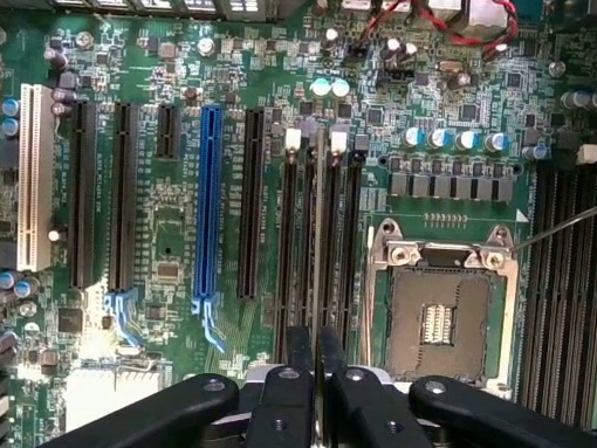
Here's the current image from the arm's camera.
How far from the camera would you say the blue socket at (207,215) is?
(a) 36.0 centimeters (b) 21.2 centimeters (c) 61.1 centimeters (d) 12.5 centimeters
(b) 21.2 centimeters
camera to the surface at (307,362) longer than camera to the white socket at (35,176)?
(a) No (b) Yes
(a) No
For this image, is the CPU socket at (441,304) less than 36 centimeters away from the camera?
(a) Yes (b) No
(a) Yes
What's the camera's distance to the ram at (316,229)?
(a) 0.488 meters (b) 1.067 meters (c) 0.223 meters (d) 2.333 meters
(c) 0.223 meters
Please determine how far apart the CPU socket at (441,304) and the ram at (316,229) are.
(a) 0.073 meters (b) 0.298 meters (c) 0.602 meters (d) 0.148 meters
(a) 0.073 meters
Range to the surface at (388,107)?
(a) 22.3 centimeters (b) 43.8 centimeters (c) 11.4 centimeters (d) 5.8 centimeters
(a) 22.3 centimeters
